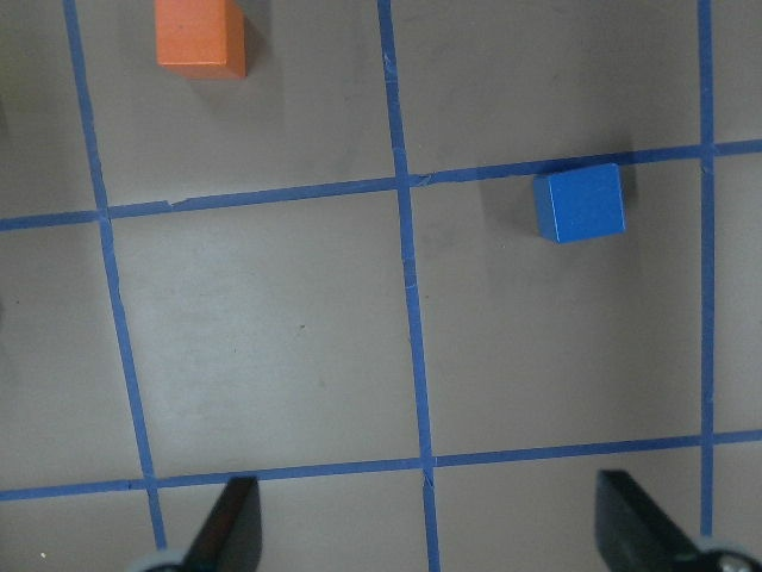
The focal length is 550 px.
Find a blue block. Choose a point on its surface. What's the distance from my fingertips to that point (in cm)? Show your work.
Where the fingertips would meet: pixel (425, 489), depth ≈ 16.0 cm
Blue block: pixel (578, 203), depth ≈ 38.7 cm
Ahead = object depth - fingertip depth = 38.7 - 16.0 = 22.7 cm
Right of the fingertips ≈ 12.3 cm
Down from the fingertips ≈ -11.6 cm
Straight-line distance = √(ahead² + right² + down²) = √(22.7² + 12.3² + (-11.6)²) = 28.3 cm
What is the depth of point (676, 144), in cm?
42.7
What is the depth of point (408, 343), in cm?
46.0
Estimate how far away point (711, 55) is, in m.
0.415
